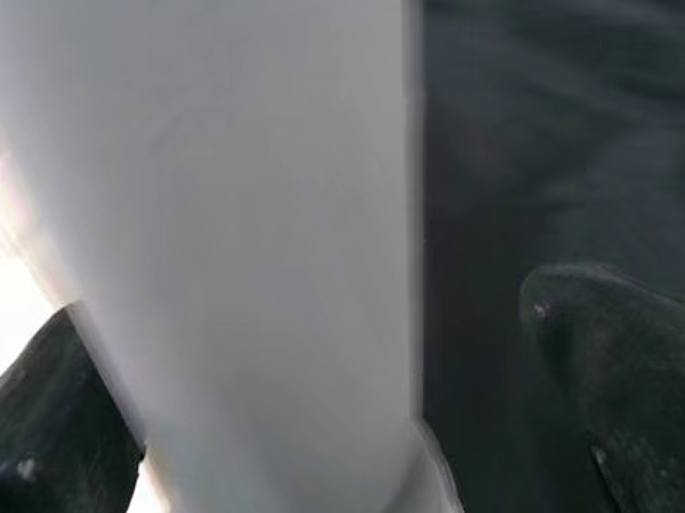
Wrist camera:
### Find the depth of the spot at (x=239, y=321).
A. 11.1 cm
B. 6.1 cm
B

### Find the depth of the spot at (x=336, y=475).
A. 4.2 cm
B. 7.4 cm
B

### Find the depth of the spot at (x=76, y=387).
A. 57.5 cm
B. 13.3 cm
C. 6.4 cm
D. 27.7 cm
C

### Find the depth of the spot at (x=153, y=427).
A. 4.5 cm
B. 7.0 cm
B

